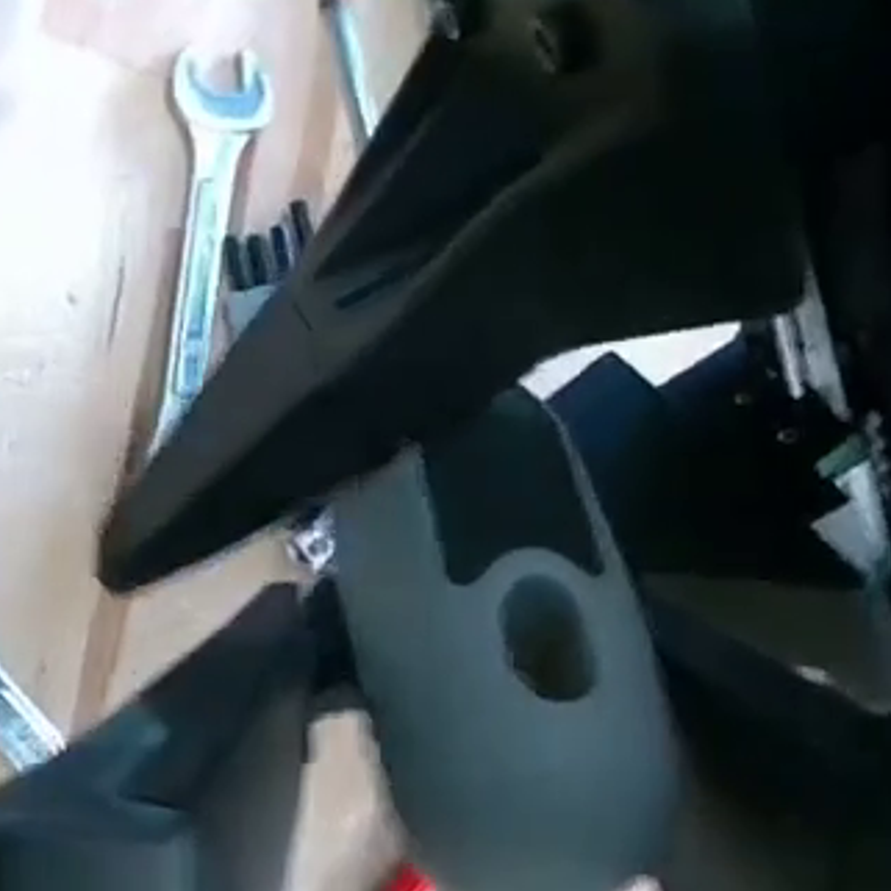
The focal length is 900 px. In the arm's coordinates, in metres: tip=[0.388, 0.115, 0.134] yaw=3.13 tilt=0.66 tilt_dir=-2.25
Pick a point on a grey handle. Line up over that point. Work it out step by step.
Grey handle: pixel (512, 631)
Going straight down, the gripper lands at: (462, 619)
Error right in the image ~ -0.006 m (measured in the arm's xy plane; from this camera angle, the point appears right of the landing spot)
Error up in the image ~ -0.001 m
Image right, in the arm's axes = (cos(yaw), sin(yaw)) = (cos(3.13), sin(3.13)) = (-1.000, 0.012)
Image up, in the arm's axes = (-sin(yaw), cos(yaw)) = (-0.012, -1.000)
Move = error right * image right + error up * image up = -0.006 * (-1.000, 0.012) + (-0.001) * (-0.012, -1.000) = (0.006, 0.001) m
Target = tip + move = (0.388, 0.115) + (0.006, 0.001) = (0.394, 0.116) m
Distance to move = sqrt(0.006**2 + 0.001**2) = 0.006 m
Lined up before moving (within 0.02 m)? 0.006 < 0.02, so yes
